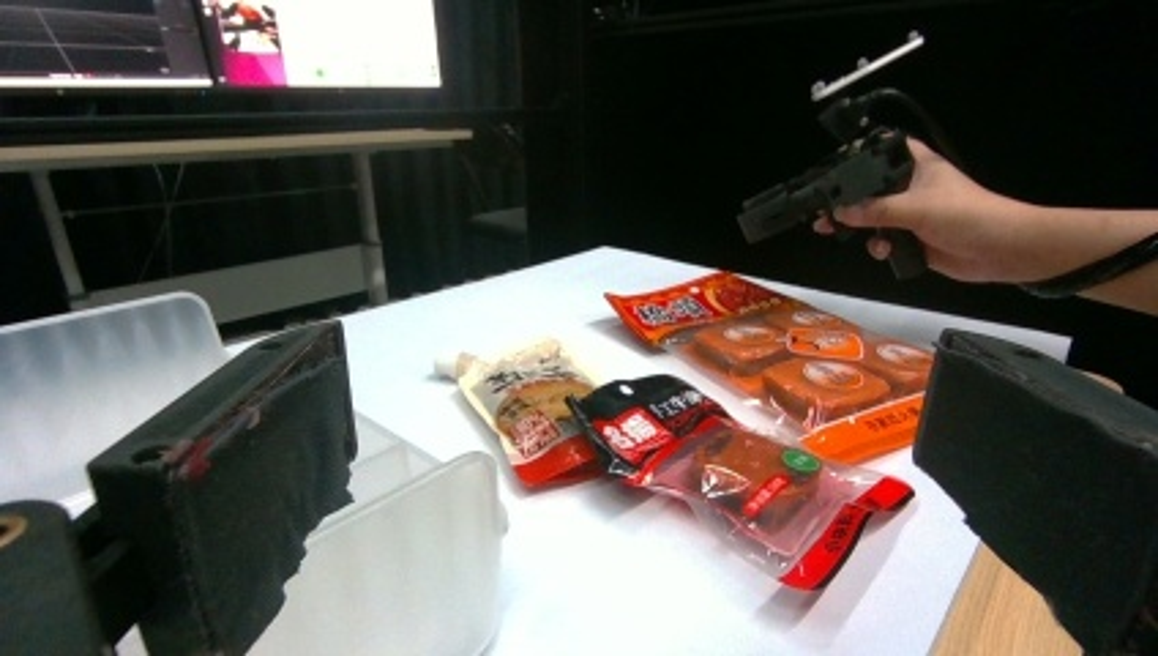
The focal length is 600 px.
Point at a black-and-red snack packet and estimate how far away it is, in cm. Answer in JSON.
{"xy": [782, 501], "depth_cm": 25.9}
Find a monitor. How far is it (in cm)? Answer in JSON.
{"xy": [282, 45], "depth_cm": 153.3}
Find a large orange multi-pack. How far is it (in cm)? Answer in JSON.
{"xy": [837, 378], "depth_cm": 36.7}
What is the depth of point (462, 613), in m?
0.187
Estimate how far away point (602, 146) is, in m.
1.595
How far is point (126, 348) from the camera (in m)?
0.289
